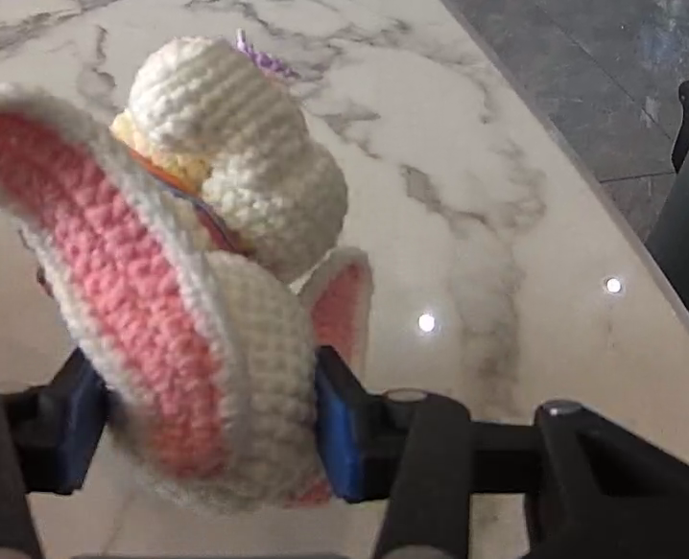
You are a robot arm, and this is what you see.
### What's the 3D distance the marble table at (x=128, y=34) to the crocheted rabbit at (x=185, y=273)? Measure in m.
0.399 m.

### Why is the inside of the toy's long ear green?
It isn't green; it's pink.

### How far back from the lens is the crocheted rabbit at (x=185, y=273)? Measure in m.
0.106 m.

### Need depth of the marble table at (x=128, y=34) from the camera. Measure in m.
0.449 m.

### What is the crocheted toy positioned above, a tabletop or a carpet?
A marble tabletop.

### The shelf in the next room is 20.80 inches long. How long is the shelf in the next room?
The shelf in the next room is 20.80 inches long.

### What is the depth value of the surface at (x=377, y=241)? Measure in m.
0.341 m.

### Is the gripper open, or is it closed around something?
The gripper is closed around the crocheted toy, with a jaw on either side of it.

